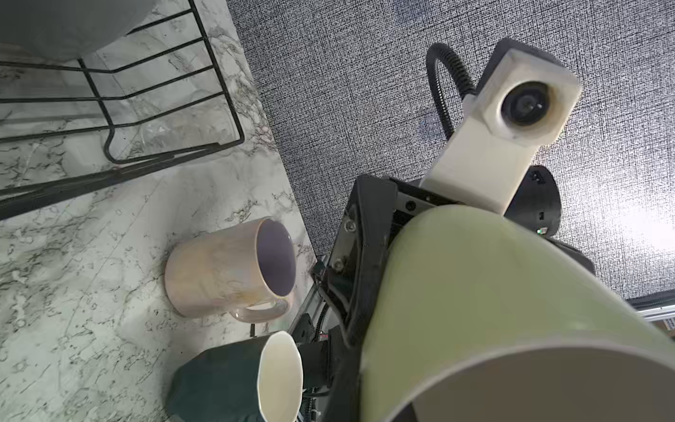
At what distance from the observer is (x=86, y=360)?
0.903 ft

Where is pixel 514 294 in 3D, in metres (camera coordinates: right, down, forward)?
(0.039, 0.017, 0.068)

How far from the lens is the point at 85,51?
26.9cm

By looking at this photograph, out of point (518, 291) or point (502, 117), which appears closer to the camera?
point (518, 291)

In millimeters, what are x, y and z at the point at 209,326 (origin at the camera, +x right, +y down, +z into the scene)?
(-152, 129, 402)

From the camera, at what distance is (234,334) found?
0.440 m

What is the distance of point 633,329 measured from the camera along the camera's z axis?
0.193ft

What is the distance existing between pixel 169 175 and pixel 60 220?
0.428ft

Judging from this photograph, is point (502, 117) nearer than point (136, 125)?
Yes

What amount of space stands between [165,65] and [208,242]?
24.6 cm

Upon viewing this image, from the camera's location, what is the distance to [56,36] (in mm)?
251

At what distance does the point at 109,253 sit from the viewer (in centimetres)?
31.0

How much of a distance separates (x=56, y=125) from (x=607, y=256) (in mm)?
955

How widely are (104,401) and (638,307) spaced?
96.4 centimetres

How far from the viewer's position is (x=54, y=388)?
25.3 cm

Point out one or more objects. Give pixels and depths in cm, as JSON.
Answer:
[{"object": "pink mug", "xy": [219, 273], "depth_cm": 33.0}, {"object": "dark teal mug", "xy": [229, 389], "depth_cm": 29.6}]

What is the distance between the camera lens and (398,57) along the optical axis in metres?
0.655

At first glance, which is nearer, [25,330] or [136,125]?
[25,330]
